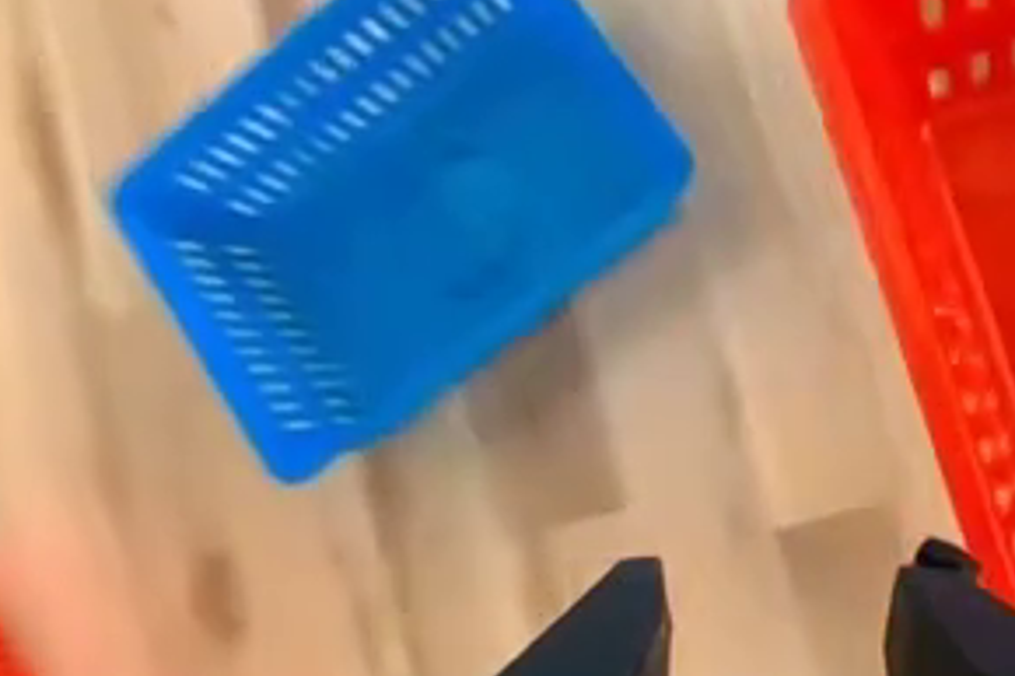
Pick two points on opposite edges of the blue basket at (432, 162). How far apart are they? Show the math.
Actual size ≈ 11.0 cm
Edge pixels: (281, 43), (504, 340)
Apparent size = sqrt((504 - 281)^2 + (340 - 43)^2) = 371 px
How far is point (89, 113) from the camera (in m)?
0.416
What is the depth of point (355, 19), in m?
0.338
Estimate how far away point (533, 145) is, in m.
0.376
